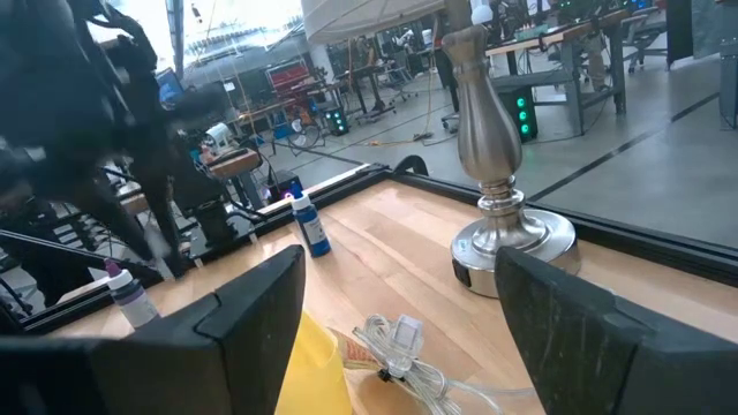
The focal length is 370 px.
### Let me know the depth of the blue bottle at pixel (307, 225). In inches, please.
22.4 inches

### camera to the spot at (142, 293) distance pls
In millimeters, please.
507 millimeters

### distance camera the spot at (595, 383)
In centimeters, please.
6.8 centimeters

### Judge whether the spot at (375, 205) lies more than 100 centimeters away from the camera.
No

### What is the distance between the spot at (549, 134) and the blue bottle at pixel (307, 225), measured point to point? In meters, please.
3.106 meters

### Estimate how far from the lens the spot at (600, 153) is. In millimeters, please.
2468 millimeters

